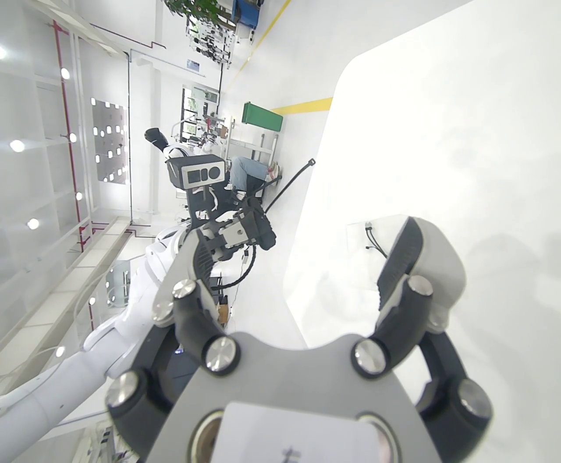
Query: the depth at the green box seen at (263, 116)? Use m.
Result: About 2.464 m.
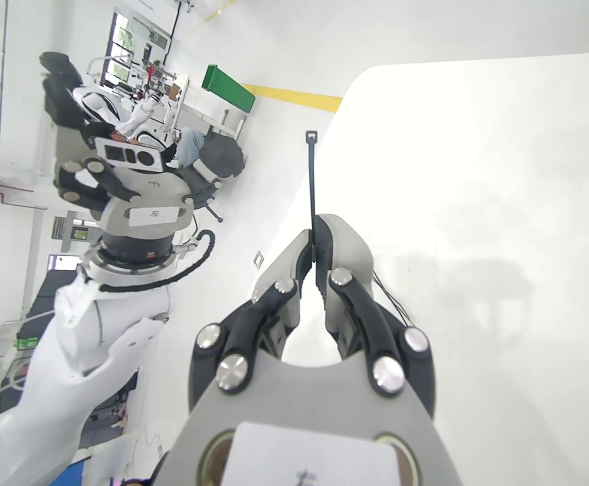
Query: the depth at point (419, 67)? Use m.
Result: About 0.308 m.
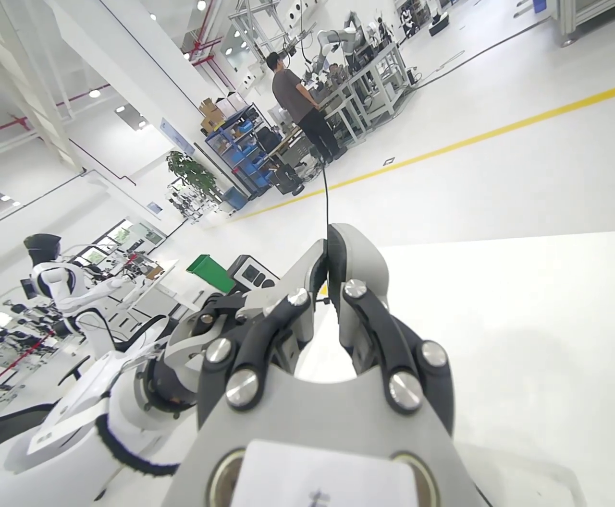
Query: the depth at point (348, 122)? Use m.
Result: About 3.442 m.
